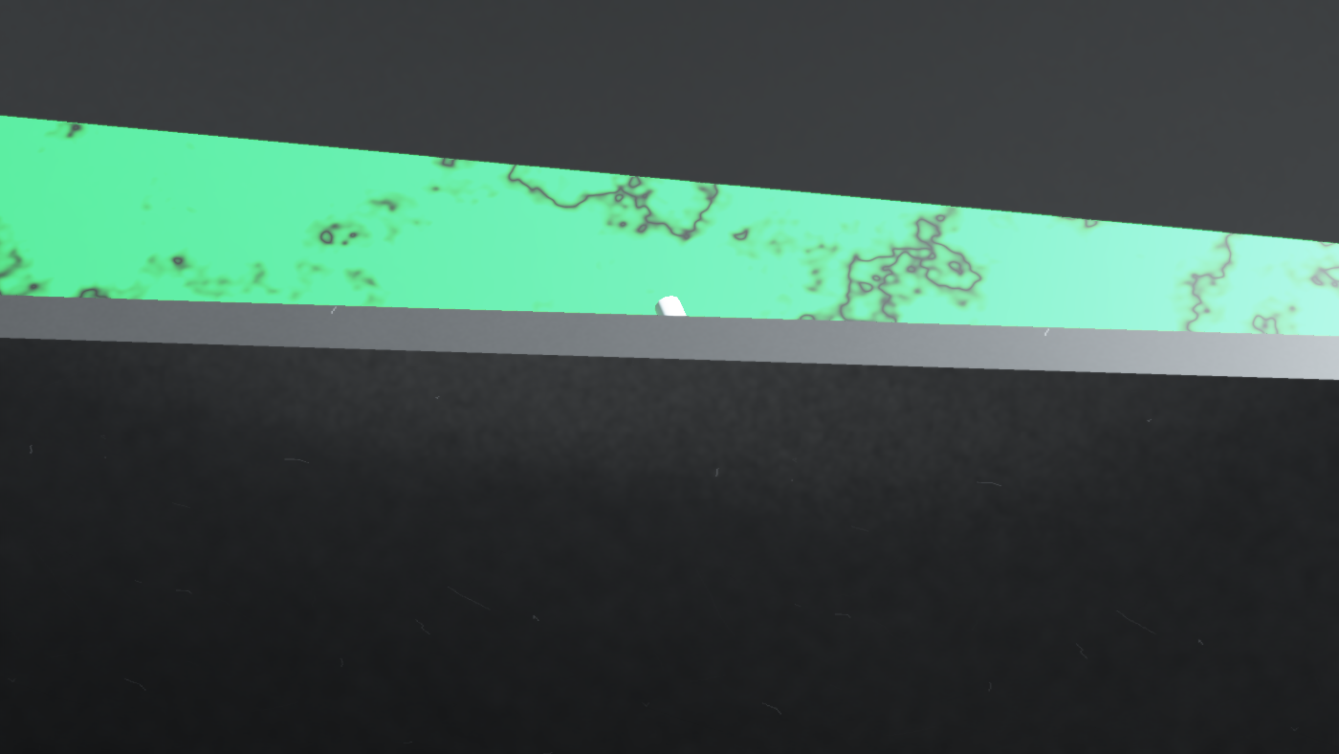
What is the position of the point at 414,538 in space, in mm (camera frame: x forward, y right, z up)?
(540, -36, -23)

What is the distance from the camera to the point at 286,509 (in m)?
0.537

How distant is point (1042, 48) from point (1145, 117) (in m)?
0.065

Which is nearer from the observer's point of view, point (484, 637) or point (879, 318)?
point (484, 637)

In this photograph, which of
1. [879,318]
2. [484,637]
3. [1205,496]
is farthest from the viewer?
[879,318]

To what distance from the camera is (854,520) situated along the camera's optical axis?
53.0 cm

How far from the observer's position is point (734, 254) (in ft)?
2.230

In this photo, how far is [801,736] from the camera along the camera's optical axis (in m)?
0.571

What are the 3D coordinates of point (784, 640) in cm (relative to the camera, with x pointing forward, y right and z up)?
(55.2, 1.7, -3.8)

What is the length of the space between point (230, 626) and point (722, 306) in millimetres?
143

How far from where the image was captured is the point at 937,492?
1.718ft

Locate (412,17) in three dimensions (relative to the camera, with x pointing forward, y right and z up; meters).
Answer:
(1.840, -0.124, 0.174)

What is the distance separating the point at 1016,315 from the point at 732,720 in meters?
0.128

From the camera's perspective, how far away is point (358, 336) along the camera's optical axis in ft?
1.675

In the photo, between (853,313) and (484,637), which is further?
(853,313)

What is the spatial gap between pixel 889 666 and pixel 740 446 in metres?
0.054

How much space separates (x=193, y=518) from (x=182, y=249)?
15.3 cm

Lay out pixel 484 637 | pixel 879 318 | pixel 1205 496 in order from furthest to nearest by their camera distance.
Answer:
pixel 879 318 > pixel 484 637 > pixel 1205 496

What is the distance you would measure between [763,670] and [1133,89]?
1263 millimetres

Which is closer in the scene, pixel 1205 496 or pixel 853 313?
pixel 1205 496

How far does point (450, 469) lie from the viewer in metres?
0.527

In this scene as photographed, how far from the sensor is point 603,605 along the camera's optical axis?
1.801 feet

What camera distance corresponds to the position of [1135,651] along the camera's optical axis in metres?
0.548
